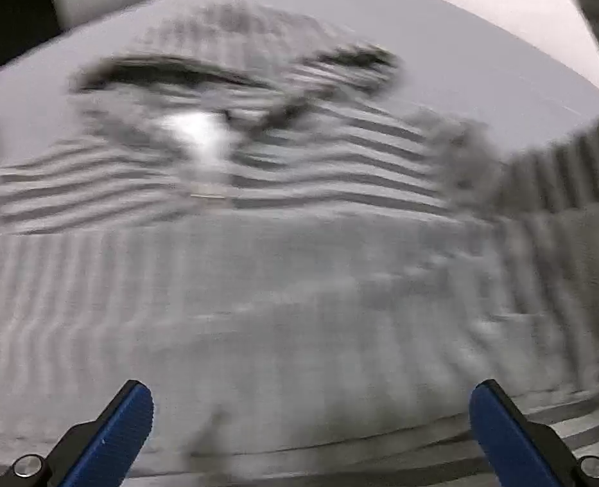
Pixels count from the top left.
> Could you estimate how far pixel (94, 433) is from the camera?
Roughly 3.0 inches.
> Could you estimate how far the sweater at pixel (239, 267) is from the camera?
Roughly 8.2 inches.
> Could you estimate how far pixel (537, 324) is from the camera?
Roughly 7.3 inches.
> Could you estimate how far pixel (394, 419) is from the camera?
Roughly 6.2 inches.
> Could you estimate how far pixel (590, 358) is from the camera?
Roughly 6.5 inches.
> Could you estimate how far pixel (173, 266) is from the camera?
Roughly 8.2 inches.
